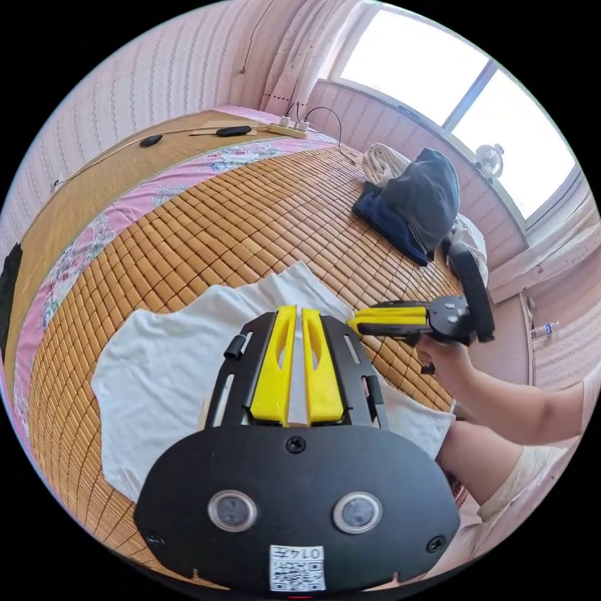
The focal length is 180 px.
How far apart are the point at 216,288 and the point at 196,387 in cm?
14.1

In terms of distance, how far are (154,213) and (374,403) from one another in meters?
0.461

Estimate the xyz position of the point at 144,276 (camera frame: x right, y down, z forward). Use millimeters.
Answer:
(-256, -49, 217)

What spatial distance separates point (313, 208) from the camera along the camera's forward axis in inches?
14.77

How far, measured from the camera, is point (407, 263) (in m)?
0.393

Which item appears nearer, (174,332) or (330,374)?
(330,374)

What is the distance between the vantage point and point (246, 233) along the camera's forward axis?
0.298 metres

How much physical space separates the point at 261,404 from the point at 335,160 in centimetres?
78.2

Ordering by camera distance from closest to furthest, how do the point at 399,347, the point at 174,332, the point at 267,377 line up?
the point at 267,377 → the point at 174,332 → the point at 399,347

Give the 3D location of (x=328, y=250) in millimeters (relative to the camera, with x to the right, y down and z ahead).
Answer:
(50, -111, 335)

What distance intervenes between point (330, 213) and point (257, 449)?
437mm

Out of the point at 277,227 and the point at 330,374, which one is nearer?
the point at 330,374

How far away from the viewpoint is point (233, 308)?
0.241 m

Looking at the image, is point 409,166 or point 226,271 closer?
point 226,271

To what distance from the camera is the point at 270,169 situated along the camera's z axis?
1.324ft

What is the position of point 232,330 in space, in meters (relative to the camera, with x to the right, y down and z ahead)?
(-0.096, 0.032, 0.232)

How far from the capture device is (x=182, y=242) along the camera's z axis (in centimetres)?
25.7

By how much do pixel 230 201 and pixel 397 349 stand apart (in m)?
0.444

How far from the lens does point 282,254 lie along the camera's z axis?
301 mm

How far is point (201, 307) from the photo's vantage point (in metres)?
0.228

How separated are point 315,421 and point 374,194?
561 millimetres

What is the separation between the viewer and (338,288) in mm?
306

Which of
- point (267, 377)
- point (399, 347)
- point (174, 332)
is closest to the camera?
point (267, 377)
